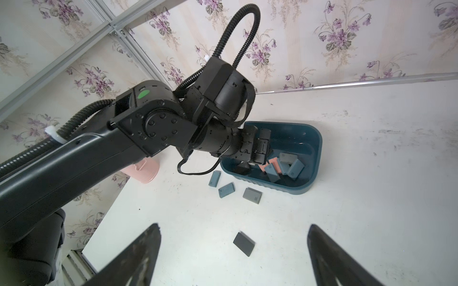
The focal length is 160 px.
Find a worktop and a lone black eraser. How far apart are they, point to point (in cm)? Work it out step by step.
Worktop: pixel (372, 222), depth ≈ 30.1 cm
Lone black eraser: pixel (244, 243), depth ≈ 36.3 cm
Offset across the image ≈ 24.6 cm
Depth offset = 36.3 − 30.1 = 6.2 cm
Total distance = √(offset across the image² + depth offset²) = √(24.6² + 6.2²) = 25.4 cm
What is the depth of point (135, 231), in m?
0.52
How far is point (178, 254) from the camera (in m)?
0.42
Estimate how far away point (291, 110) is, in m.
0.53
